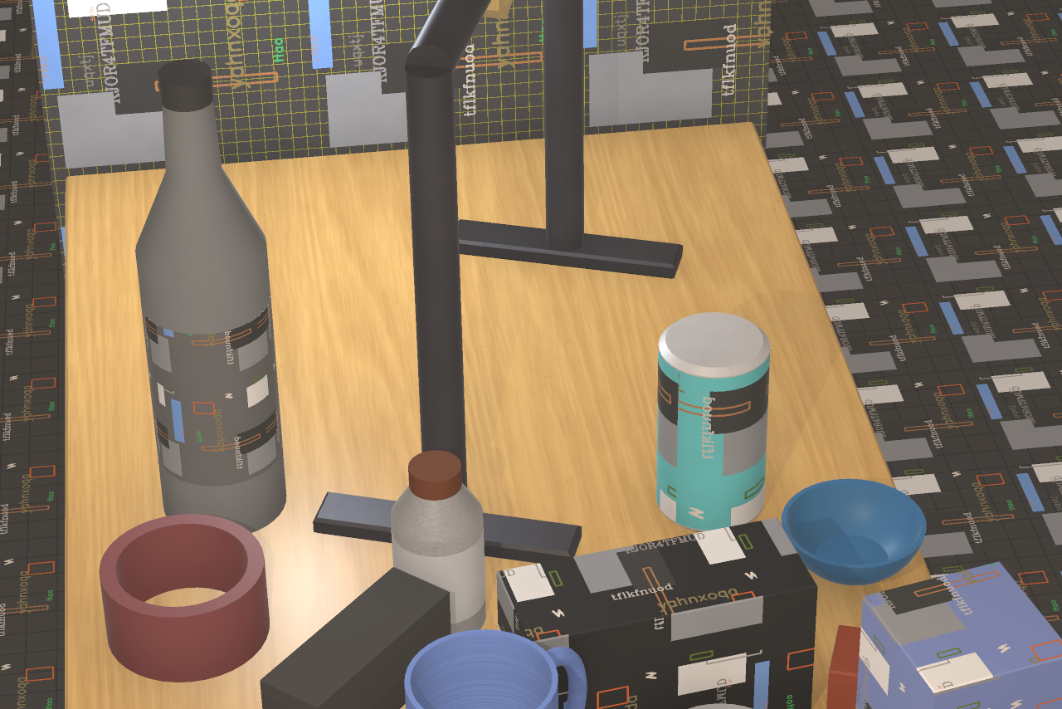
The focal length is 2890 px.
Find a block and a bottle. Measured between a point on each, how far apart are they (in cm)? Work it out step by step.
Block: at (362, 649), depth ≈ 158.8 cm
Bottle: at (208, 323), depth ≈ 166.4 cm
Gap in the image plane ≈ 20.3 cm
Depth gap = 166.4 − 158.8 = 7.6 cm
Straight-line distance = √(gap in the image plane² + depth gap²) = √(20.3² + 7.6²) = 21.7 cm
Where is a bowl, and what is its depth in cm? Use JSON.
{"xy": [854, 530], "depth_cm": 174.2}
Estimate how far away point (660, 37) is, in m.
2.107
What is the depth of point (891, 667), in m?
1.379
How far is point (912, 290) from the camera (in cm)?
363.8
